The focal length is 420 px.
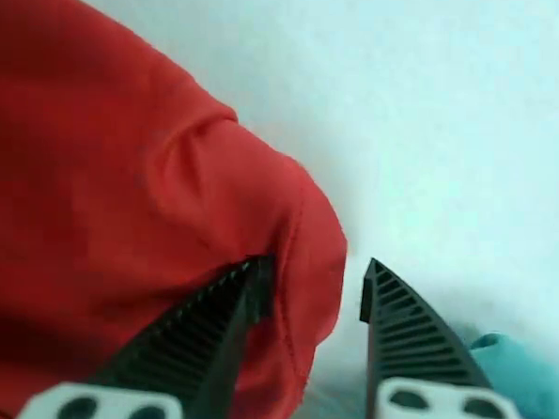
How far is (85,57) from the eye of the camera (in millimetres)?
115

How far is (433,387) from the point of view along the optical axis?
7.5 cm

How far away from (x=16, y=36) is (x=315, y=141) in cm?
8.4

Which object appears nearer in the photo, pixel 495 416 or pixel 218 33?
pixel 495 416

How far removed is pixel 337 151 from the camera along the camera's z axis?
0.128 meters

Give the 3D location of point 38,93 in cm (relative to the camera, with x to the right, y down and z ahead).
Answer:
(-6.5, -3.1, 11.6)

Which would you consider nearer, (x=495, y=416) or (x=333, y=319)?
(x=495, y=416)

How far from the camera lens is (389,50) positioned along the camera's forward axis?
125 millimetres

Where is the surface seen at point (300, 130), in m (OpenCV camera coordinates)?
(0.006, -0.024, 0.126)

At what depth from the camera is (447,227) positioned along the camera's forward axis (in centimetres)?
13.7

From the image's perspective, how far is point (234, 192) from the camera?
0.407ft

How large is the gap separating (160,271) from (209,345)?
40 millimetres

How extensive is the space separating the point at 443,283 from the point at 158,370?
9.7cm

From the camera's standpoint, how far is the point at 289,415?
0.138 meters

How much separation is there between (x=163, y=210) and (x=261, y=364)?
0.056 meters

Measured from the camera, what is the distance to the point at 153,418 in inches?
2.84

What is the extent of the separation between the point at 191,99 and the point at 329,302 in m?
0.072

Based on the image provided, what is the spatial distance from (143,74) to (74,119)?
0.074ft

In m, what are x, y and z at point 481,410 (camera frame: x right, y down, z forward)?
(0.035, 0.035, 0.073)

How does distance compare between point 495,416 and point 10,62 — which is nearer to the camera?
point 495,416

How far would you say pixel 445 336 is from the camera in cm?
9.2
